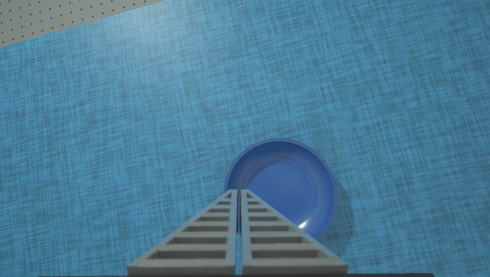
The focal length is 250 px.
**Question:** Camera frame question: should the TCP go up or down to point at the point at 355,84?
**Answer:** up

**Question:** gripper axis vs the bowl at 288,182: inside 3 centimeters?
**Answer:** nope

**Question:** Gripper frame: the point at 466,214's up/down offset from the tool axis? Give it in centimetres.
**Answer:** down by 5.2 centimeters

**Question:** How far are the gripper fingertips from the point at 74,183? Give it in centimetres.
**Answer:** approximately 20.0 centimeters

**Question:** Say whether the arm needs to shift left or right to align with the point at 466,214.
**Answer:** right

